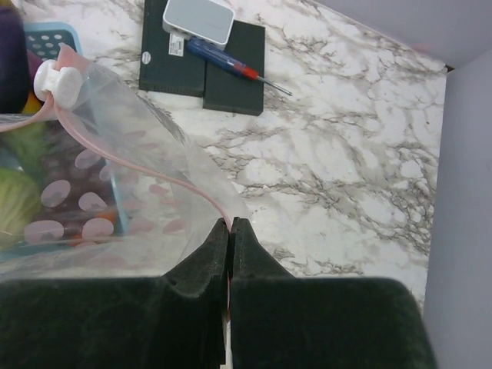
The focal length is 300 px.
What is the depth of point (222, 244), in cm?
10.7
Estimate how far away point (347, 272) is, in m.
0.55
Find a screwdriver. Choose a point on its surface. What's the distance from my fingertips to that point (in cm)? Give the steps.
Where the fingertips would meet: pixel (236, 226), depth: about 14.9 cm
Screwdriver: pixel (198, 48), depth: about 47.6 cm
Ahead = object depth - fingertip depth = 47.6 - 14.9 = 32.7 cm
Right of the fingertips: about -7.3 cm
Down from the fingertips: about -23.9 cm
Straight-line distance = sqrt(ahead^2 + right^2 + down^2) = sqrt(32.7^2 + (-7.3)^2 + (-23.9)^2) = 41.2 cm
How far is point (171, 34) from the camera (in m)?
0.48
